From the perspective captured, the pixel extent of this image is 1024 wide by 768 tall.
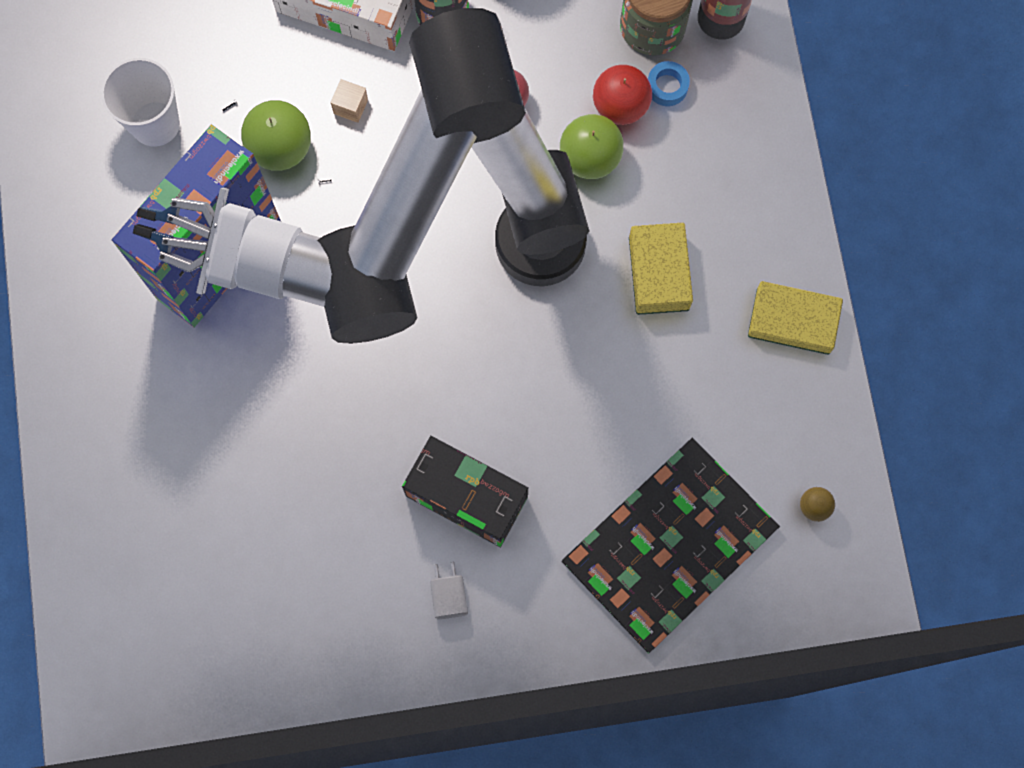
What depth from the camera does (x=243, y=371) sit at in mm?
1815

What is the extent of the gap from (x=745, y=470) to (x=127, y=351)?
0.738m

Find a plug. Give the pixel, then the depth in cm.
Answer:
[448, 595], 172.9 cm

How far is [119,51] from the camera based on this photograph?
6.270 feet

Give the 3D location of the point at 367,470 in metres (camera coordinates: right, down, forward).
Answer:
(-0.167, 0.100, 1.787)

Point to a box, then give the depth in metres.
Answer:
(465, 491), 1.709 metres

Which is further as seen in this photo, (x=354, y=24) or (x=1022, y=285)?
(x=1022, y=285)

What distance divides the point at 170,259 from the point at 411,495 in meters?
0.423

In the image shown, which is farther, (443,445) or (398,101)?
(398,101)

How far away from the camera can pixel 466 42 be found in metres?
1.320

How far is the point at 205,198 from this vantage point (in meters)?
1.635

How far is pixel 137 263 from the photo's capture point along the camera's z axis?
1.648 meters

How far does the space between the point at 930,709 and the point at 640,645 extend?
1.111 m

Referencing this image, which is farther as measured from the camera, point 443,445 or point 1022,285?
point 1022,285

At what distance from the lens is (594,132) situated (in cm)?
180.2

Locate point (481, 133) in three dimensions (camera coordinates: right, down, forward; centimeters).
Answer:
(-2.7, -22.2, 136.8)

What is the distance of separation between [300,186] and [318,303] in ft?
1.478

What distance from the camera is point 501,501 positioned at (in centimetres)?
170.7

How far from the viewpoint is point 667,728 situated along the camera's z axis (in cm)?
264.4
